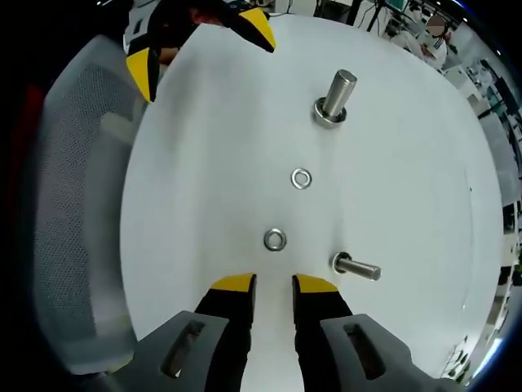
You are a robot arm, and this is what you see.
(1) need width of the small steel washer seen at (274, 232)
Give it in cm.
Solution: 2.0 cm
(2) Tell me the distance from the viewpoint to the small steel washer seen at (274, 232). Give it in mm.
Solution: 146 mm
